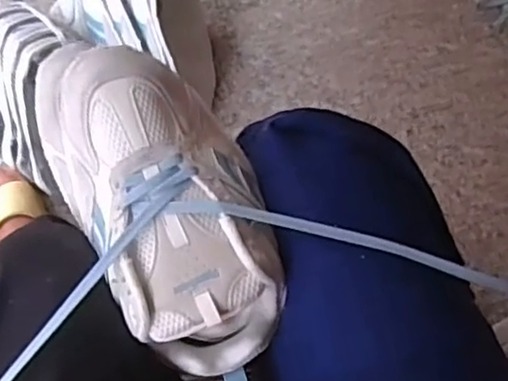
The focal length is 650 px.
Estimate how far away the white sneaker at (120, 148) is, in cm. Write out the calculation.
Edge pixels: (78, 42), (246, 364)
Real size across the line of sight ~ 24.9 cm
Size in the image = sqrt((246 - 78)**2 + (364 - 42)**2) = 363 px
Depth = focal length * real size / size in the image = 650 * 24.9 / 363 = 44.6 cm
